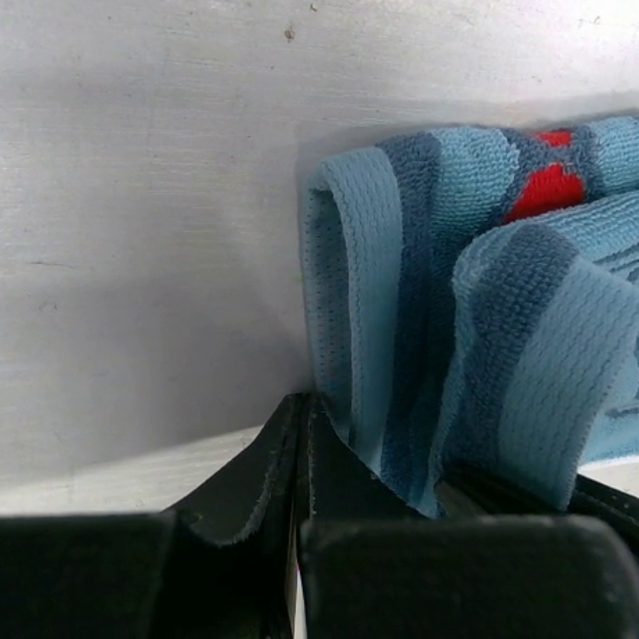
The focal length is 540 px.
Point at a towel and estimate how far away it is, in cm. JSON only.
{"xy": [510, 336], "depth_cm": 9.9}
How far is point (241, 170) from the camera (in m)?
0.11
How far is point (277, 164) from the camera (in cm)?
11.3
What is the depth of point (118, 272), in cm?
11.2
